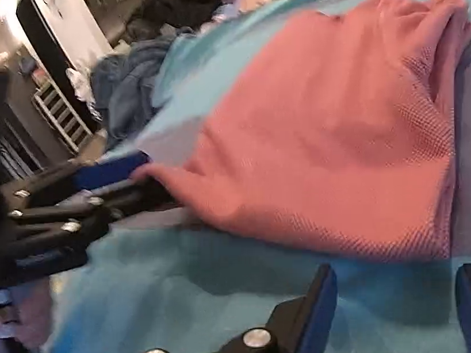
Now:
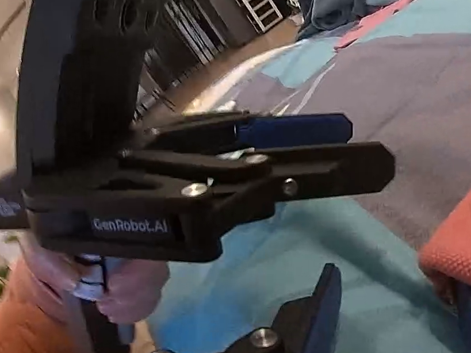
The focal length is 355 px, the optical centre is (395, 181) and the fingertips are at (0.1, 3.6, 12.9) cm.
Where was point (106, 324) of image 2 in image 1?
[24, 352]
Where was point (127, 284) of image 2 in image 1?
[31, 310]
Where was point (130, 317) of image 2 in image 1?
[38, 341]
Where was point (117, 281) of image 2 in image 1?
[25, 310]
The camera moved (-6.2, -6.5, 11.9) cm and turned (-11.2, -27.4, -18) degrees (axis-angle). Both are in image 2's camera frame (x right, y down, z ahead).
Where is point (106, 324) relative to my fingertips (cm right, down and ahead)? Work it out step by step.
Same point in image 1: (24, 352)
Lens distortion: too large to triangulate
Depth ≈ 12.3 cm
Right of the camera ≈ -14.6 cm
Down from the camera ≈ 7.2 cm
Offset = (right, down, depth) - fingertips = (-14.6, 7.2, 12.3) - (0.1, 3.6, 12.9) = (-14.7, 3.6, -0.6) cm
If I closed now, would that point be between the fingertips? no
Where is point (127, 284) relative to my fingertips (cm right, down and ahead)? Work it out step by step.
Same point in image 1: (31, 310)
Lens distortion: too large to triangulate
Depth ≈ 12.3 cm
Right of the camera ≈ -12.3 cm
Down from the camera ≈ 4.7 cm
Offset = (right, down, depth) - fingertips = (-12.3, 4.7, 12.3) - (0.1, 3.6, 12.9) = (-12.4, 1.1, -0.6) cm
If I closed now, would that point be between the fingertips? no
